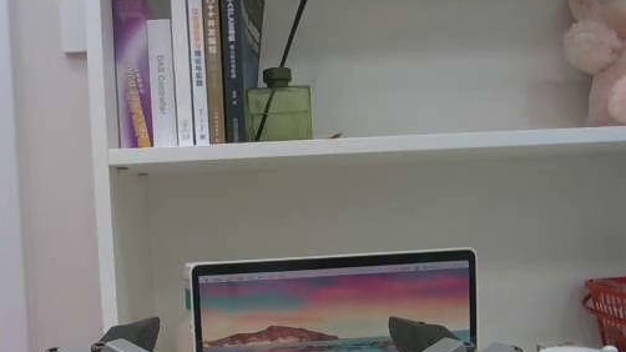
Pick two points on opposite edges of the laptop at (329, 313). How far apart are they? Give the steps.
Actual size ≈ 30.0 cm
Edges: (193, 321), (475, 305)
Size in the image = √((475 − 193)² + (321 − 305)²) = 282 px
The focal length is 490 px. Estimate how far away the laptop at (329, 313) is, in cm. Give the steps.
Distance from the camera = focal length × actual size / size in the image = 490 × 30.0 / 282 = 52.1 cm
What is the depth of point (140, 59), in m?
0.629
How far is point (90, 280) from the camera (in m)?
0.825
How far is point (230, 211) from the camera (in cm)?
82.0
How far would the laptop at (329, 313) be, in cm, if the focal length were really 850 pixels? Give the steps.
Distance from the camera = focal length × actual size / size in the image = 850 × 30.0 / 282 = 90.4 cm
